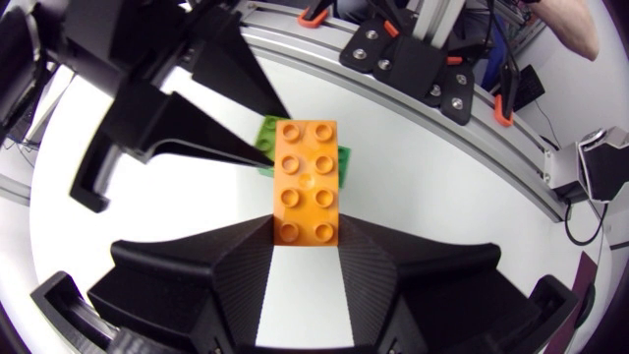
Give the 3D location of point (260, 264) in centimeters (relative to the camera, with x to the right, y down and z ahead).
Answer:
(-1.7, 4.1, 8.0)

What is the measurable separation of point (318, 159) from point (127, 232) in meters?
0.29

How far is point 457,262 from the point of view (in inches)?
1.40

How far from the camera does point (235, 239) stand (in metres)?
0.06

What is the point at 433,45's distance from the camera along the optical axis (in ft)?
0.51

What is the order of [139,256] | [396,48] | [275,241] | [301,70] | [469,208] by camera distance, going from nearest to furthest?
1. [139,256]
2. [275,241]
3. [396,48]
4. [469,208]
5. [301,70]

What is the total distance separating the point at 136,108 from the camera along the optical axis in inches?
3.00

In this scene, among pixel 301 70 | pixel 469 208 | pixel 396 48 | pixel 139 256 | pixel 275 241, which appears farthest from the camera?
pixel 301 70

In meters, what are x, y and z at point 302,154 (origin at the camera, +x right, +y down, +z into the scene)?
(-0.001, -0.003, 0.116)

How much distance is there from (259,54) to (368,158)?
0.20 meters

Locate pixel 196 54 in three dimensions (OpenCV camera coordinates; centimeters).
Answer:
(-6.4, -6.3, 11.2)

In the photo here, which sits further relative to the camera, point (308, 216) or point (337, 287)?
point (337, 287)

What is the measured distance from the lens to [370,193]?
0.719ft

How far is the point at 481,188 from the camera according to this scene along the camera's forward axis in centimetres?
20.7

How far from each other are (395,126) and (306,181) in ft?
0.56

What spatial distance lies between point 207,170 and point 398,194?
212 millimetres

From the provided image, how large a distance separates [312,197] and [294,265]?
0.13 metres

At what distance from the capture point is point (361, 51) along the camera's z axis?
214mm

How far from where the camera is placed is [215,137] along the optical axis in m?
0.10

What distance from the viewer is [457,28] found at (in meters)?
0.20

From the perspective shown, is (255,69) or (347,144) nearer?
(255,69)

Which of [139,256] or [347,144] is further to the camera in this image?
[347,144]

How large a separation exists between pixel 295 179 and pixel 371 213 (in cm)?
13.1
